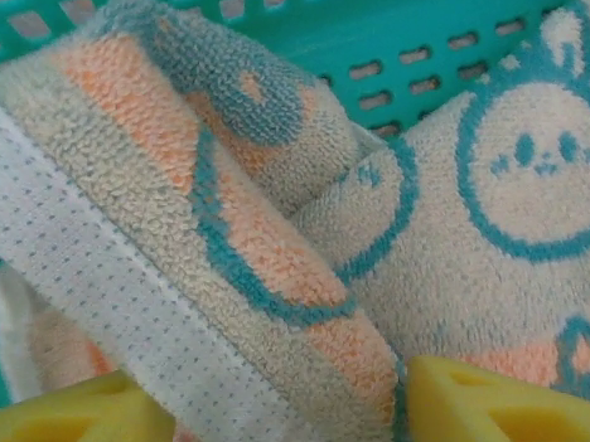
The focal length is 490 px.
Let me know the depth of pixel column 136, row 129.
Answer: The camera is 7 cm from pixel column 136, row 129.
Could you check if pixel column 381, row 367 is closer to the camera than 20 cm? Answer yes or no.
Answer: yes
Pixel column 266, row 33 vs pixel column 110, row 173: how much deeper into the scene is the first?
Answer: 6 cm more distance.
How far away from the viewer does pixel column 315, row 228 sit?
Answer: 11 cm, roughly.
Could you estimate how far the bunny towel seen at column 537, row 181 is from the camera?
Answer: Depth: 12 cm.
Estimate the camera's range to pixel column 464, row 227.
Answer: Maybe 11 cm.
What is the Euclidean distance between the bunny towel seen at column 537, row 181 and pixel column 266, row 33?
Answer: My estimate is 8 cm.
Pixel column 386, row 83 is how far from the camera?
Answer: It's roughly 14 cm from the lens.
